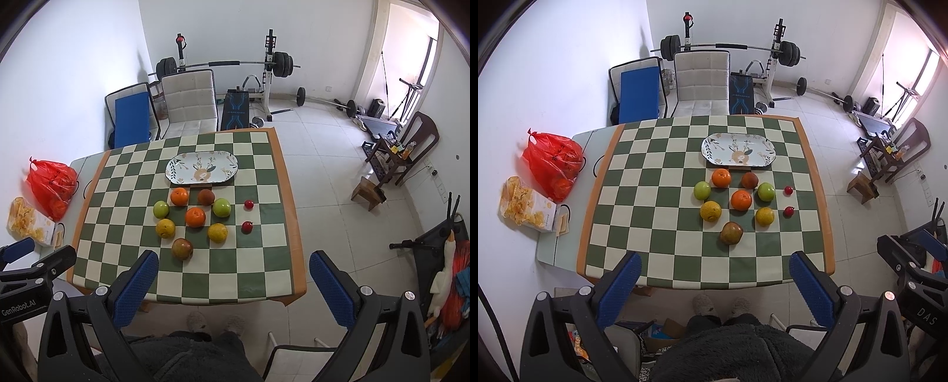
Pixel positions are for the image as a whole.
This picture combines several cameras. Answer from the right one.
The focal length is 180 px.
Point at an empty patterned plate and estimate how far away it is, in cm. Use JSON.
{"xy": [739, 150], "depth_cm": 65.9}
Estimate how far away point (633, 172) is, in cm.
62.5
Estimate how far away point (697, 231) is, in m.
0.54
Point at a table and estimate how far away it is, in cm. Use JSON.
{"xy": [659, 235], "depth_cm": 53.0}
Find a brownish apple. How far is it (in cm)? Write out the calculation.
Position in the image: (732, 232)
Endpoints: (726, 244), (736, 223)
Apparent size = sqrt((736 - 726)^2 + (244 - 223)^2) = 23 px
Real size ≈ 6.6 cm
Depth = focal length * real size / apparent size = 180 * 6.6 / 23 = 51.7 cm
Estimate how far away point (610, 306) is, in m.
0.07
